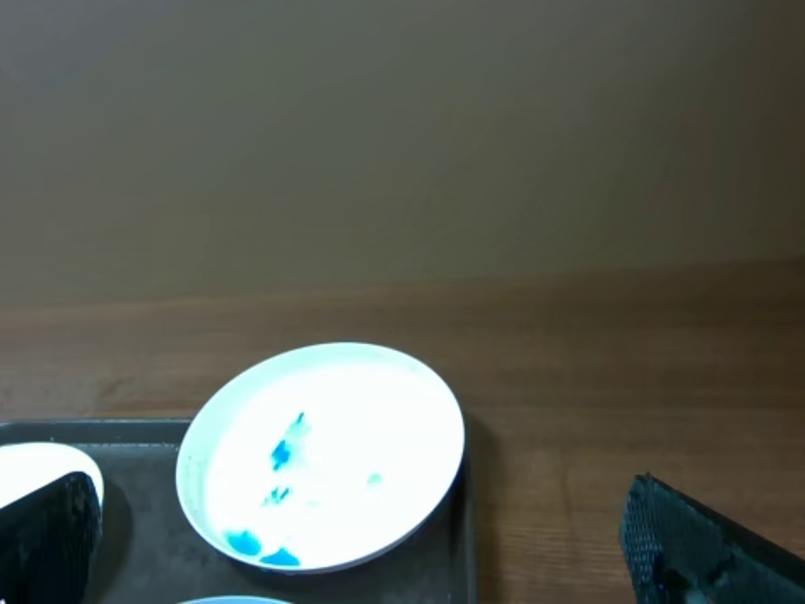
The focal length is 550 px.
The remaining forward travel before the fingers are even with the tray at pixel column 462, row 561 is 12.8 cm.
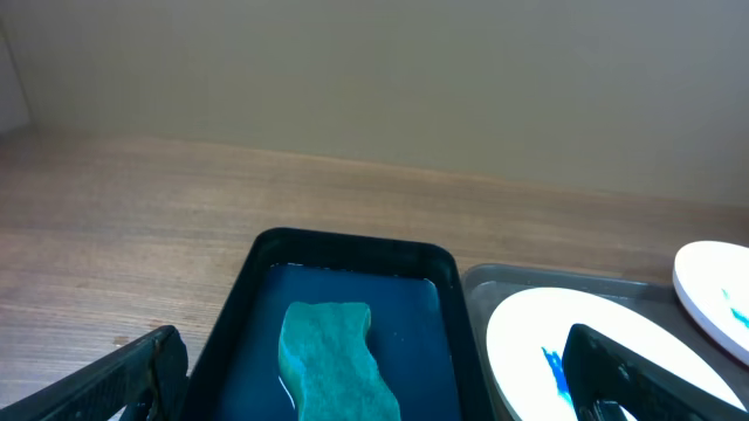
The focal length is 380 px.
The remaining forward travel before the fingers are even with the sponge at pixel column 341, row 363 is 11.3 cm.
